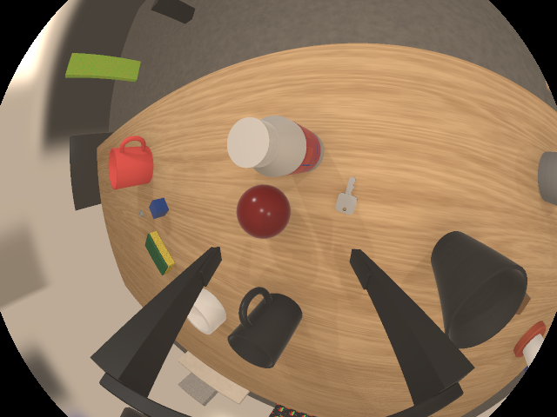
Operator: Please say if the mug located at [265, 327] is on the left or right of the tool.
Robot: left
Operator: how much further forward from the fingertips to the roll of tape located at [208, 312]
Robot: 11.7cm
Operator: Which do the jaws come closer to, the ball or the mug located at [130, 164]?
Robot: the ball
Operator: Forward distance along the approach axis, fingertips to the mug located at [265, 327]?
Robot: 3.3cm
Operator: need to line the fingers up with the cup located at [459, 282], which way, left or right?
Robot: right
